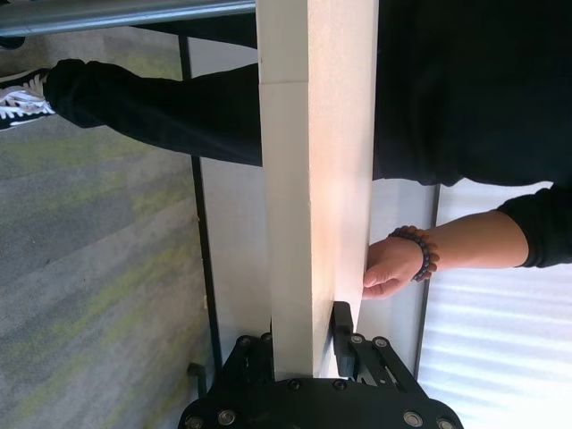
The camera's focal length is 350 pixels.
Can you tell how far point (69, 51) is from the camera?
About 90.7 cm from the camera.

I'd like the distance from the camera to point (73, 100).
73.7 cm from the camera.

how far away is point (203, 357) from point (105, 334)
It's about 72.5 cm.

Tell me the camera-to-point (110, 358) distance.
Somewhere near 111.0 cm.

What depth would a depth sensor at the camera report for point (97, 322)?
Looks like 105.2 cm.

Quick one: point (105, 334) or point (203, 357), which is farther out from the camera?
I'd go with point (203, 357).

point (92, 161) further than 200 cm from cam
No

